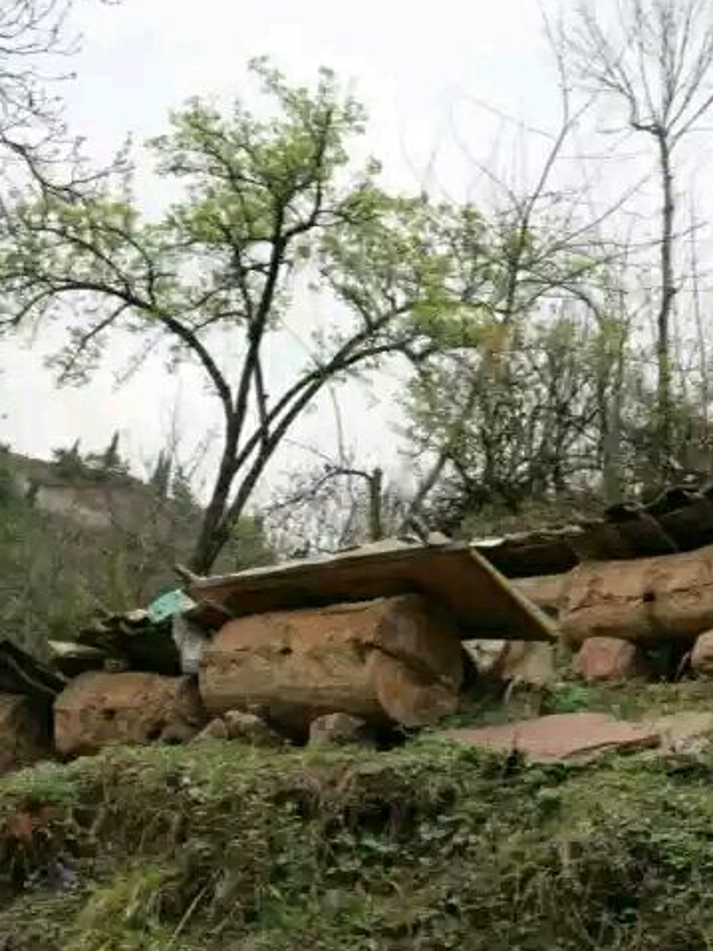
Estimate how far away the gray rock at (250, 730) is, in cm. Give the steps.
Edges: (224, 723), (285, 739)
Physical size ≈ 32.3 cm
Apparent size = √((285 - 224)² + (739 - 723)²) = 63 px
Focal length ≈ 1330 px
Depth = focal length × physical size / apparent size = 1330 × 32.3 / 63 = 681.9 cm
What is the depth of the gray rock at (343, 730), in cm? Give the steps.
Edges: (306, 740), (373, 736)
Physical size ≈ 31.7 cm
Apparent size = √((373 - 306)² + (740 - 736)²) = 67 px
Depth = focal length × physical size / apparent size = 1330 × 31.7 / 67 = 629.3 cm
